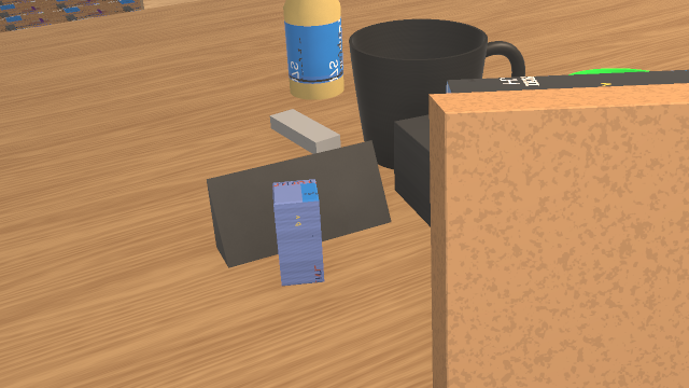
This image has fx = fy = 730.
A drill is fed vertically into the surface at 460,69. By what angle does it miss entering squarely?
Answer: 85 deg.
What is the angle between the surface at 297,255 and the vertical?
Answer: 0 deg.
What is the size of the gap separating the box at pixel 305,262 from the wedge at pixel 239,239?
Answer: 0.4 inches.
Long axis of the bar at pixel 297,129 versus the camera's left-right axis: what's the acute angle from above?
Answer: 55 deg.
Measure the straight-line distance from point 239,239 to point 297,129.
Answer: 6.3 inches.
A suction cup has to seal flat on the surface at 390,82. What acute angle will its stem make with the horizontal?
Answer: 6 deg.
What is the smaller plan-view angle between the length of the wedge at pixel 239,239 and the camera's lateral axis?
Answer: 25 deg.
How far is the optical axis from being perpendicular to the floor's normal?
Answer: 29 deg.
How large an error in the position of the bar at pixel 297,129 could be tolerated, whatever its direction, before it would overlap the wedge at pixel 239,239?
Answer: 3.4 inches.
